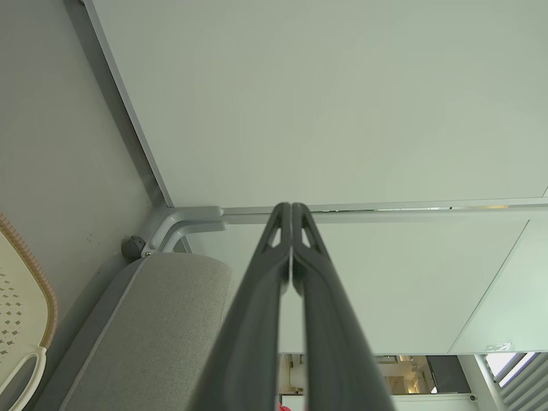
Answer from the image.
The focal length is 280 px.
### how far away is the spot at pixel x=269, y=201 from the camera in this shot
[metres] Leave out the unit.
0.880

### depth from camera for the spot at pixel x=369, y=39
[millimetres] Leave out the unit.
568

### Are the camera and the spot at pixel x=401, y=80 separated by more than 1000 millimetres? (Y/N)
N

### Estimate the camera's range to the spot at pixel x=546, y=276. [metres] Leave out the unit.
1.013

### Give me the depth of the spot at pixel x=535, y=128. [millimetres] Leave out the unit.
647

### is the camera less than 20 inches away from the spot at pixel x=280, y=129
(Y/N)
N

